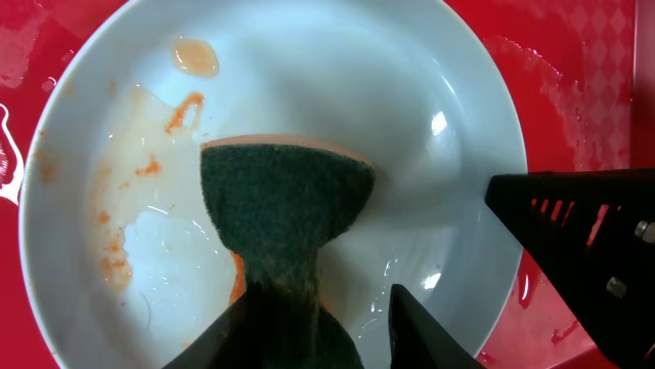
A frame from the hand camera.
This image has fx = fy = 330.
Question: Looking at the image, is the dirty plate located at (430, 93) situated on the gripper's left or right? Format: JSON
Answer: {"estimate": "right"}

